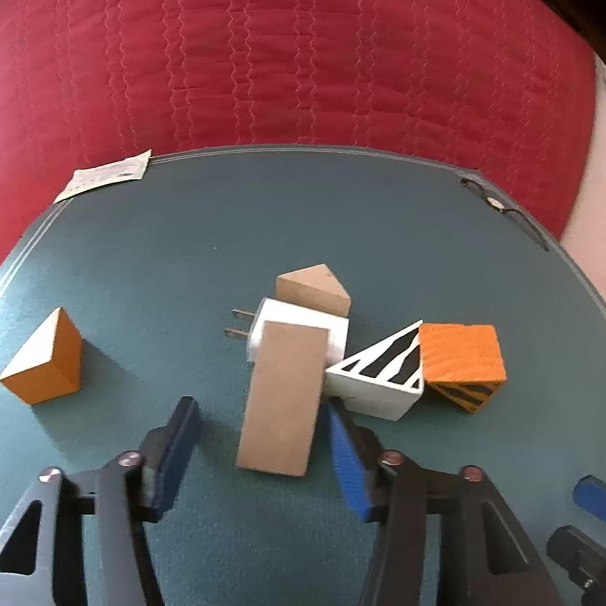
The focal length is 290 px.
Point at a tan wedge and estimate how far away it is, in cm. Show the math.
Position in the image: (312, 289)
Edge pixels: (278, 276), (349, 294)
Apparent size = sqrt((349 - 278)^2 + (294 - 276)^2) = 73 px
True size ≈ 3.6 cm
Distance from the camera = focal length * true size / apparent size = 290 * 3.6 / 73 = 14.3 cm
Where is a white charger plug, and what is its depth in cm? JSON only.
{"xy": [298, 313], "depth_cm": 13.5}
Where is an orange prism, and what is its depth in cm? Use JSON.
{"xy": [47, 364], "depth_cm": 11.2}
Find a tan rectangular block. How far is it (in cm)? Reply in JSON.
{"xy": [284, 396], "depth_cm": 10.5}
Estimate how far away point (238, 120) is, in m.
0.375
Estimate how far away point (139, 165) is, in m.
0.350
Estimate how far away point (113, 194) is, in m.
0.300
